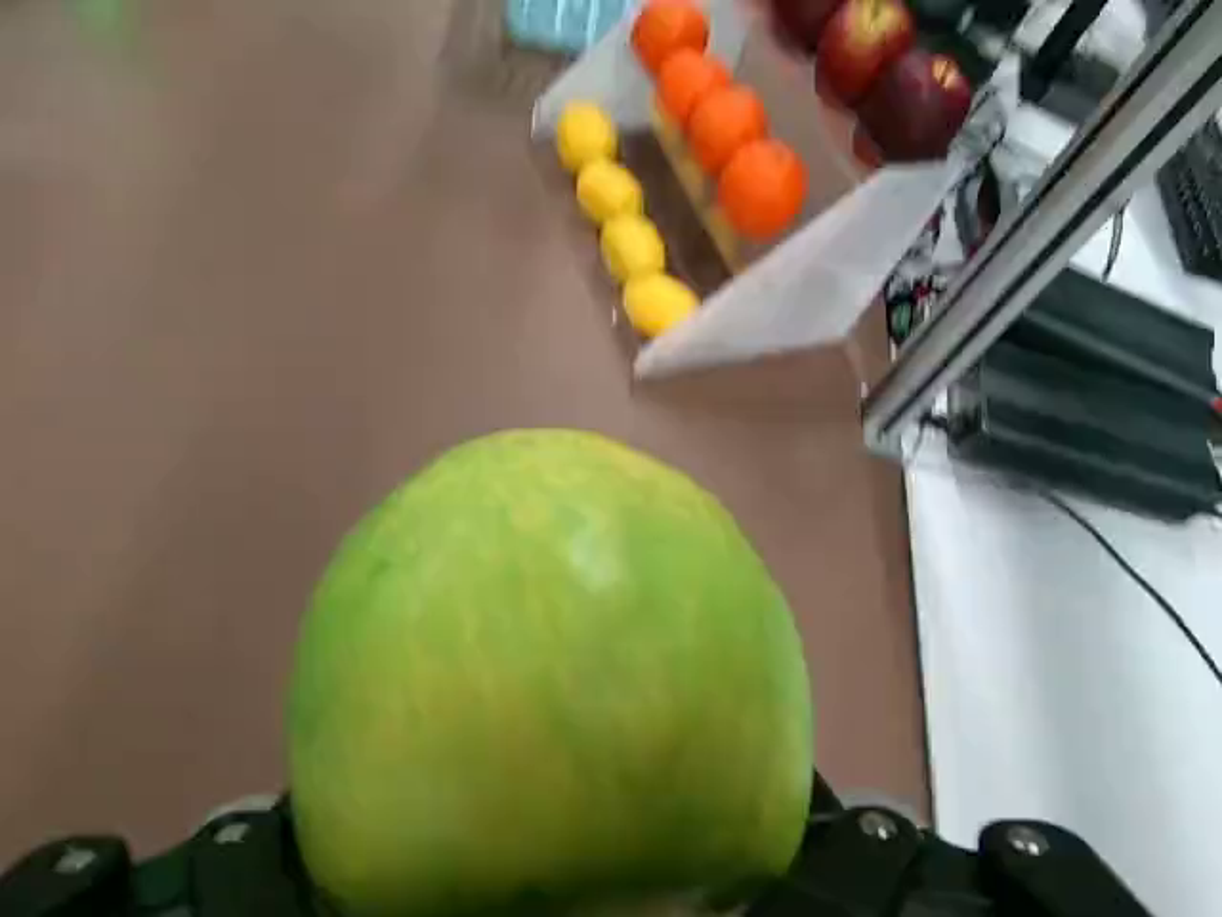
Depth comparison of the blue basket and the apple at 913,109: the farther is the blue basket.
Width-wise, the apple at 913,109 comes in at 7.4 centimeters.
